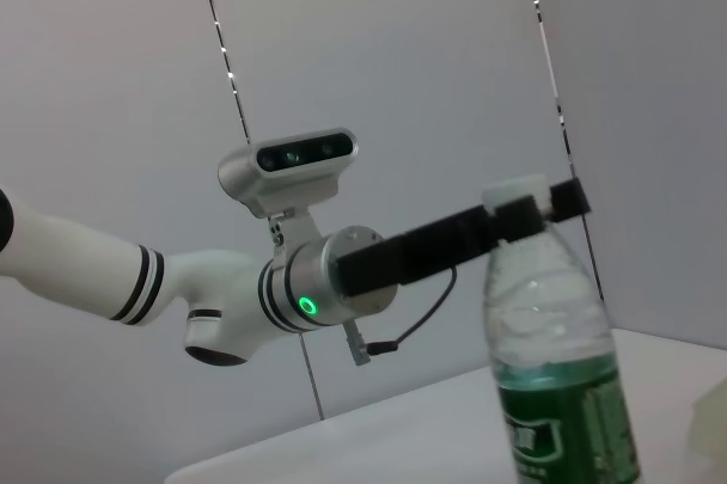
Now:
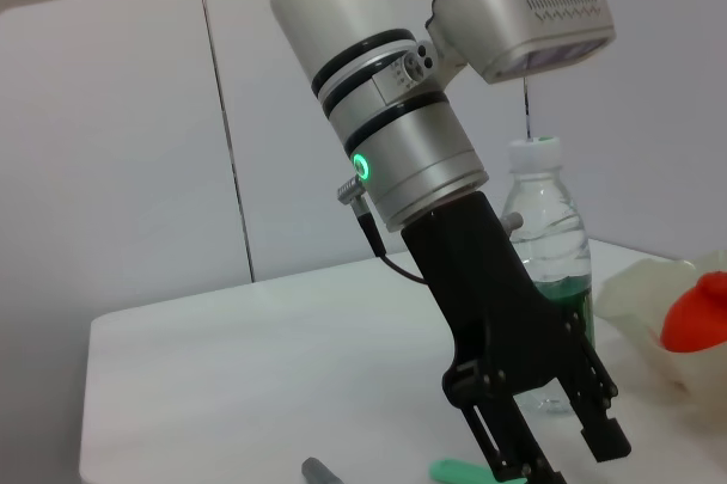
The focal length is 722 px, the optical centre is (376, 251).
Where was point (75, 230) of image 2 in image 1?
[145, 386]
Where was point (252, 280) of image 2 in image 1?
[321, 418]
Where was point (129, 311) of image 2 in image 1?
[201, 464]
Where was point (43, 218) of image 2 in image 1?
[113, 378]
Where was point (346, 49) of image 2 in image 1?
moved
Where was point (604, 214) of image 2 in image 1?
[680, 315]
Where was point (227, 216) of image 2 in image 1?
[291, 355]
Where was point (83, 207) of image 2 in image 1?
[150, 363]
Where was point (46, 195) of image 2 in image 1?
[115, 355]
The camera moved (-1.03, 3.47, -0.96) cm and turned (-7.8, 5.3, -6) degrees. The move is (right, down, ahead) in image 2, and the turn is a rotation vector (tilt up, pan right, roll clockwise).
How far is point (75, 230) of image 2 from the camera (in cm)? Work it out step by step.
Match in image 1: (145, 386)
Lens distortion: small
Corrected for the turn = (145, 386) rotated by (7.8, -5.3, 6) degrees = (65, 260)
Disparity in y = 260 − 230 = 30 px
Pixels from centre = 260 − 251 = 9 px
Depth = (focal length × move down − pixels from centre × move ahead) ÷ disparity = (722 × 3.47 − 9 × (-0.96)) ÷ 30 = (2505.34 − (-8.64)) ÷ 30 = 2513.98 ÷ 30 = 83.8 cm
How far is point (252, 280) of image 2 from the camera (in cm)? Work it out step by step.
Match in image 1: (321, 418)
Lens distortion: small
Corrected for the turn = (321, 418) rotated by (7.8, -5.3, 6) degrees = (243, 308)
Disparity in y = 308 − 280 = 28 px
Pixels from centre = 308 − 251 = 57 px
Depth = (focal length × move down − pixels from centre × move ahead) ÷ disparity = (722 × 3.47 − 57 × (-0.96)) ÷ 28 = (2505.34 − (-54.72)) ÷ 28 = 2560.06 ÷ 28 = 91.4 cm
